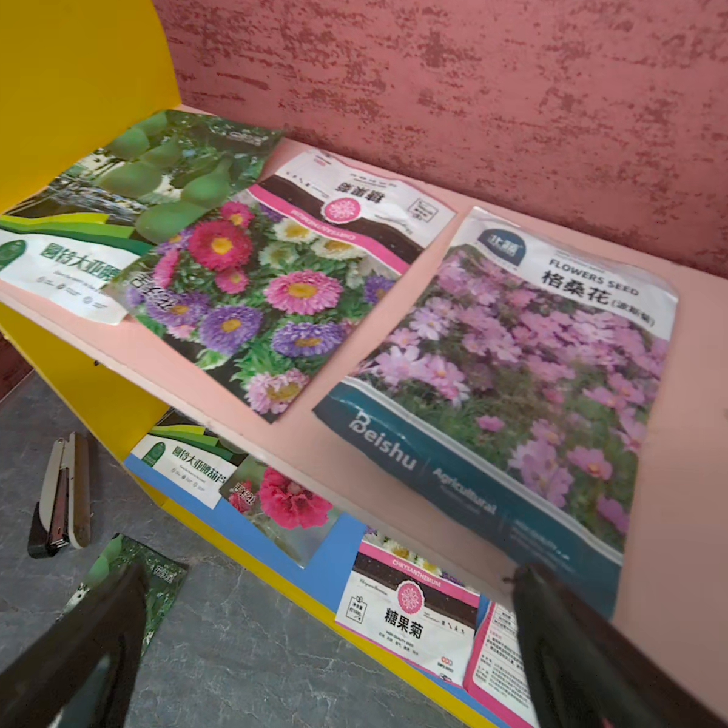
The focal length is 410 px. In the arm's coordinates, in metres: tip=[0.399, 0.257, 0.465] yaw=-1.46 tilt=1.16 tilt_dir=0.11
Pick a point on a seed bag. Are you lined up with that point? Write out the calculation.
Seed bag: pixel (498, 403)
Going straight down, the gripper lands at: (328, 695)
Gap right in the image ≈ 0.069 m
Gap up in the image ≈ 0.070 m
Image right, in the arm's axes = (cos(yaw), sin(yaw)) = (cos(-1.46), sin(-1.46)) = (0.111, -0.994)
Image up, in the arm's axes = (-sin(yaw), cos(yaw)) = (0.994, 0.111)
Move = gap right * image right + gap up * image up = 0.069 * (0.111, -0.994) + 0.070 * (0.994, 0.111) = (0.077, -0.061) m
Goal = tip + move = (0.399, 0.257) + (0.077, -0.061) = (0.476, 0.196) m
Distance to move = sqrt(0.077^2 + (-0.061)^2) = 0.098 m
Lined up (within 0.02 m)? 0.098 >= 0.02, so no
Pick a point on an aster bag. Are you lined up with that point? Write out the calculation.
Aster bag: pixel (255, 292)
Going straight down, the gripper lands at: (328, 695)
Gap right in the image ≈ -0.036 m
Gap up in the image ≈ 0.132 m
Image right, in the arm's axes = (cos(yaw), sin(yaw)) = (cos(-1.46), sin(-1.46)) = (0.111, -0.994)
Image up, in the arm's axes = (-sin(yaw), cos(yaw)) = (0.994, 0.111)
Move = gap right * image right + gap up * image up = -0.036 * (0.111, -0.994) + 0.132 * (0.994, 0.111) = (0.127, 0.050) m
Goal = tip + move = (0.399, 0.257) + (0.127, 0.050) = (0.526, 0.307) m
Distance to move = sqrt(0.127^2 + 0.050^2) = 0.136 m
Lined up (within 0.02 m)? 0.136 >= 0.02, so no
